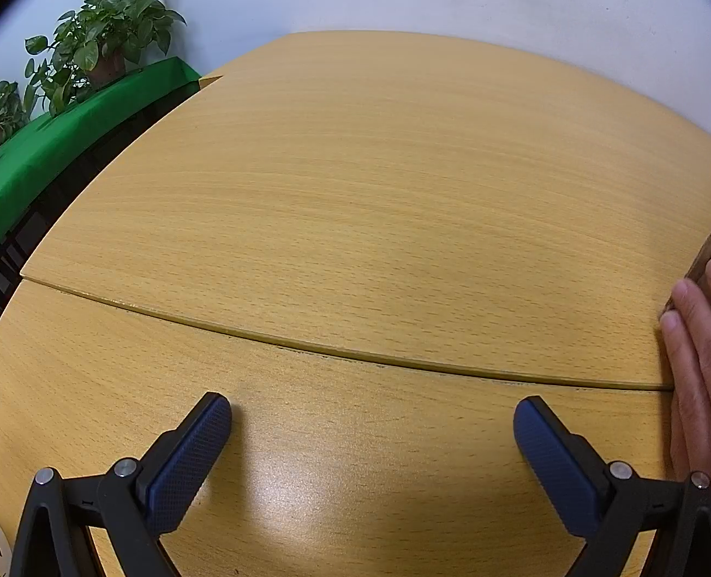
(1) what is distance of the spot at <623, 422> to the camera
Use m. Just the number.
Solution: 0.096
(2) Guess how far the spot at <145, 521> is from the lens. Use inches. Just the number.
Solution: 2.0
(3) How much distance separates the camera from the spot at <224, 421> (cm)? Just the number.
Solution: 10.2
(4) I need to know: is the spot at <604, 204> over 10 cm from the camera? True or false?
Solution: True
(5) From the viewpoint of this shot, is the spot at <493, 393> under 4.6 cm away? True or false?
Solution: False
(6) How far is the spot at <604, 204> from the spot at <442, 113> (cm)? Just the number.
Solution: 15.7
